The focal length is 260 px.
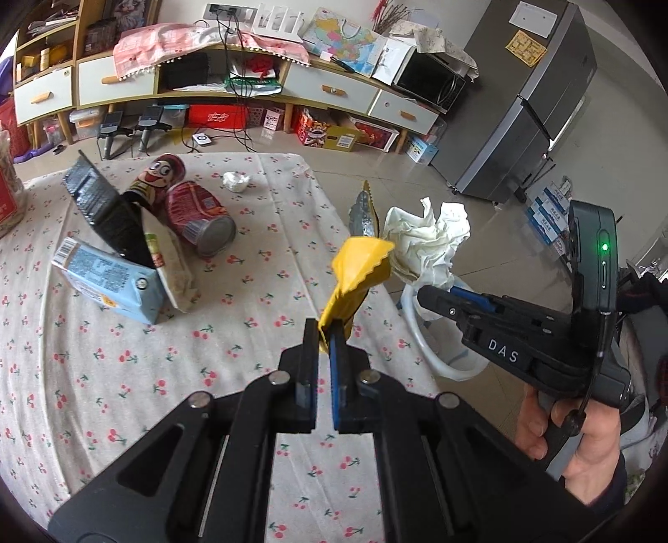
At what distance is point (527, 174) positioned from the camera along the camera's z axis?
152.4 cm

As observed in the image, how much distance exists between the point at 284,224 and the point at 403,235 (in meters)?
0.163

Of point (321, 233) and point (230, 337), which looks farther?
point (321, 233)

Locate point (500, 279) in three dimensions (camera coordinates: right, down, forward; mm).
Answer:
(901, 86, 1084)

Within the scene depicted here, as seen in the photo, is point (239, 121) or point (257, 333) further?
point (239, 121)

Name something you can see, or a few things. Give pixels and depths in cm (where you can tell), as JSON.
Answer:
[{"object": "small white paper wad", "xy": [235, 181], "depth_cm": 30.7}, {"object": "cartoon-faced can", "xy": [156, 178], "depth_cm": 22.7}, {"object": "table", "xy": [104, 376]}, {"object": "black ribbed tray", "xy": [104, 208]}, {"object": "pale blue carton", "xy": [109, 284], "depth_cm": 14.9}, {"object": "red can", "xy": [200, 213], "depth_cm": 24.1}]

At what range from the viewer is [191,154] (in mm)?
335

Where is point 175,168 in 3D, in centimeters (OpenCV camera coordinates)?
(-17.5, -11.1, 25.4)

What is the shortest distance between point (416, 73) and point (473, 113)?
20.46 inches

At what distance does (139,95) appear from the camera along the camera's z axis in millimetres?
647

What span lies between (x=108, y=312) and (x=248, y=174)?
263 millimetres

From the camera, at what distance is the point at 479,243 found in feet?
3.949

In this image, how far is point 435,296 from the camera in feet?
0.562

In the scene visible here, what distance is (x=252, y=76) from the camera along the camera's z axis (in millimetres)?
830

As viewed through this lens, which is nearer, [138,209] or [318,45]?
[138,209]

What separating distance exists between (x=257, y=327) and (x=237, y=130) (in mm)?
1090

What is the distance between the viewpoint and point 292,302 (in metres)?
0.255

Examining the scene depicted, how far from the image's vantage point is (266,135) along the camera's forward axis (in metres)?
1.073
